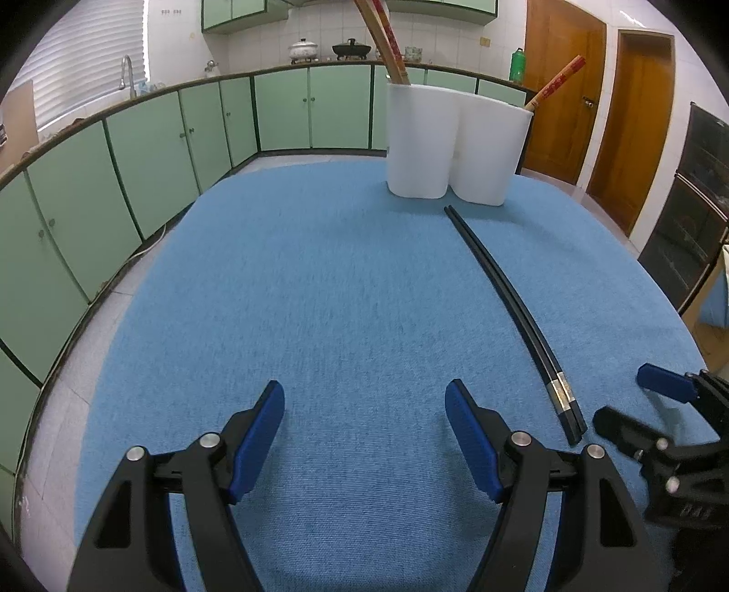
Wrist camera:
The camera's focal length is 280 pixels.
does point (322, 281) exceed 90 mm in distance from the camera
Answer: yes
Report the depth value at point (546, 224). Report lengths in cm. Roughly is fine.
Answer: 27 cm
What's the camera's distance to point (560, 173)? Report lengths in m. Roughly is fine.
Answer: 2.02 m
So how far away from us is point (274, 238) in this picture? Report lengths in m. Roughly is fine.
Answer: 0.22 m
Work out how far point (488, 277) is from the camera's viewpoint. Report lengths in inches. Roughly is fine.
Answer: 8 in
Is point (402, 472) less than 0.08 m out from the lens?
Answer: no
